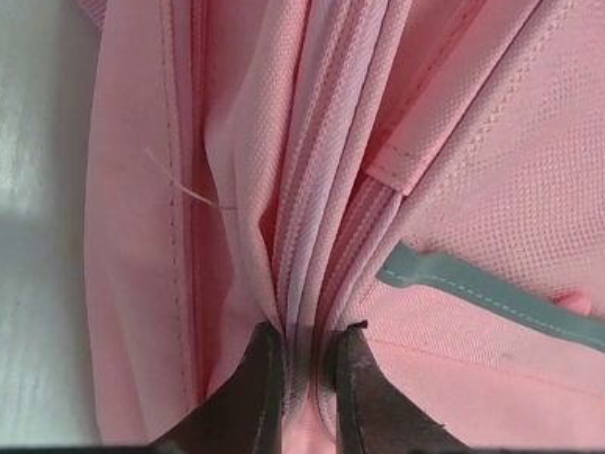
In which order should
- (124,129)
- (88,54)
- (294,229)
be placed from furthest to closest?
(88,54) → (124,129) → (294,229)

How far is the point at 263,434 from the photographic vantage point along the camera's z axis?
82 millimetres

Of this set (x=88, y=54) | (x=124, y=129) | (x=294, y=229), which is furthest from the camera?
(x=88, y=54)

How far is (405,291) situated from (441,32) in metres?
0.057

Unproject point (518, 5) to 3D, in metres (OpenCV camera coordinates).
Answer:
(0.043, -0.044, 0.125)

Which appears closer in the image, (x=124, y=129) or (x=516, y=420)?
(x=124, y=129)

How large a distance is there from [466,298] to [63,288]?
0.381 feet

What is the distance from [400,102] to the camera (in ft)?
0.414

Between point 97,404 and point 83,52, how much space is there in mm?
102

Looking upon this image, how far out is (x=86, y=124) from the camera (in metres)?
0.178

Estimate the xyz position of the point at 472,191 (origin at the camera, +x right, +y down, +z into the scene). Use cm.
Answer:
(3.9, -0.8, 14.0)

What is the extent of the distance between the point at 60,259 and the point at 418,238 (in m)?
0.106

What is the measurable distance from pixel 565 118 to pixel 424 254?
47 millimetres

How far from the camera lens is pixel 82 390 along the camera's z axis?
0.635 feet

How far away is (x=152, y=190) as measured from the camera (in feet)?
0.484

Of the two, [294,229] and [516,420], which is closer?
[294,229]

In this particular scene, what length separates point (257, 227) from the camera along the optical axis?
11.9 centimetres

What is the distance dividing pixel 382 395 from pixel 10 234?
0.121m

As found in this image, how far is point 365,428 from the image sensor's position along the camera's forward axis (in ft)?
0.273

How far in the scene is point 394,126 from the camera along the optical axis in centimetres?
12.5

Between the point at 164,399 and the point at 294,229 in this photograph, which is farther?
the point at 164,399

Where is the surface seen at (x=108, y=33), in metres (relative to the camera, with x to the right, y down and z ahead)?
(-0.045, -0.044, 0.145)

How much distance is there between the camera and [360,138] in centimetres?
11.7
